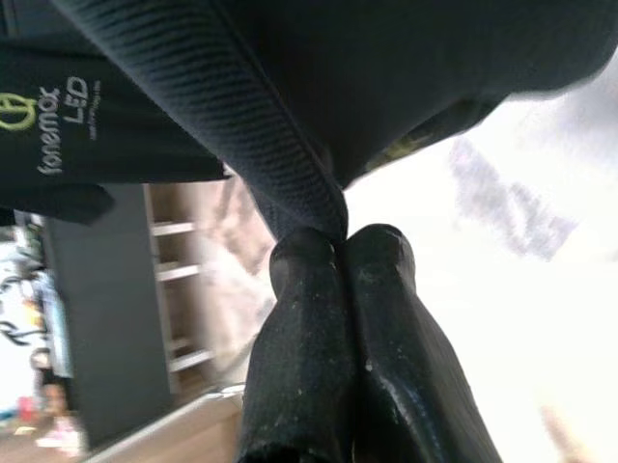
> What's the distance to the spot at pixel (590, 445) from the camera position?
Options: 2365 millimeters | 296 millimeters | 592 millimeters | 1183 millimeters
592 millimeters
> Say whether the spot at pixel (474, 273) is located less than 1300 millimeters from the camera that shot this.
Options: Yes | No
Yes
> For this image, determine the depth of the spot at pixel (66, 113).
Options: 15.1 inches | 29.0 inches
29.0 inches
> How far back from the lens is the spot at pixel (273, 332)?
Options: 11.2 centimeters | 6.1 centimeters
6.1 centimeters
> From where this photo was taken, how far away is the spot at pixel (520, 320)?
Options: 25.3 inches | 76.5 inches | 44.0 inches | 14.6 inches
25.3 inches
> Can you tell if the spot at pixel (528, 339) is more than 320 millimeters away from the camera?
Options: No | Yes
Yes
